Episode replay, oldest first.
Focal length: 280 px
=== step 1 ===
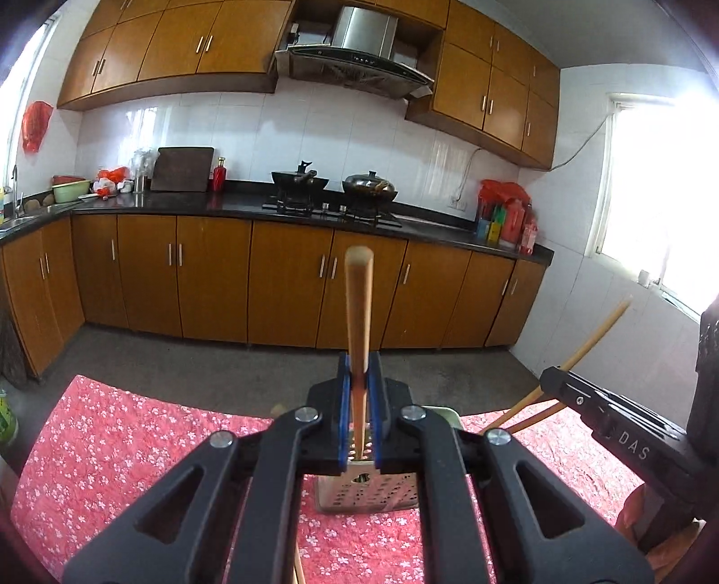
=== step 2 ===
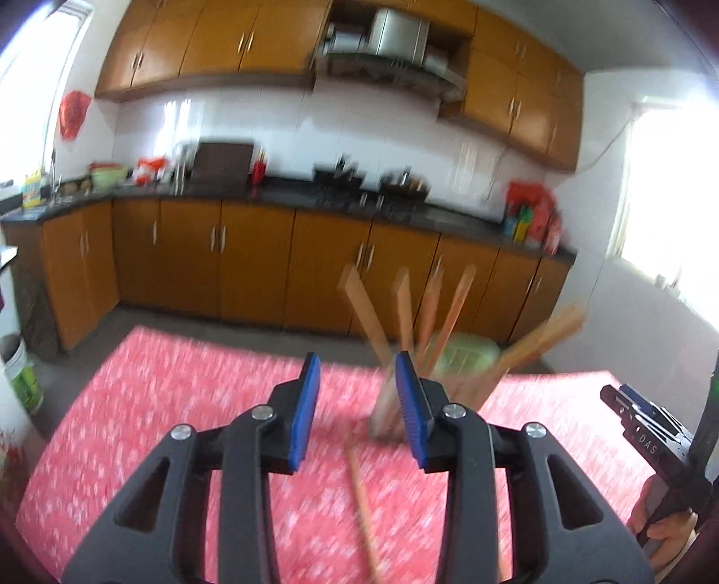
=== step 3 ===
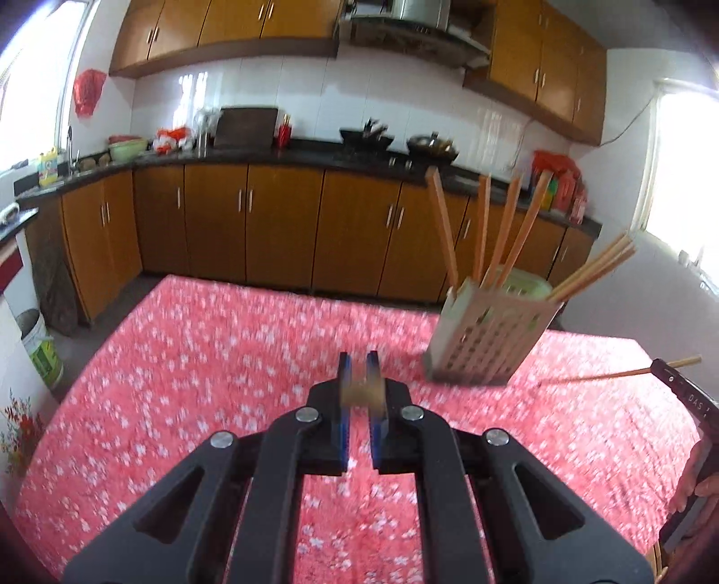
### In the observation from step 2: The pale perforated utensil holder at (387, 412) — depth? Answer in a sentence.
The distance between the lens and the pale perforated utensil holder at (387, 412) is 29 cm.

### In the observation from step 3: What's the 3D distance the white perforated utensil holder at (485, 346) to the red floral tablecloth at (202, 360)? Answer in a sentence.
A straight line from the white perforated utensil holder at (485, 346) to the red floral tablecloth at (202, 360) would be 33 cm long.

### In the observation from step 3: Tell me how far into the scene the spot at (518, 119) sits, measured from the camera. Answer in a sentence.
From the look of it, the spot at (518, 119) is 149 cm from the camera.

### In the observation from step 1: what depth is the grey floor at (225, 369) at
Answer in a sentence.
The grey floor at (225, 369) has a depth from the camera of 121 cm.

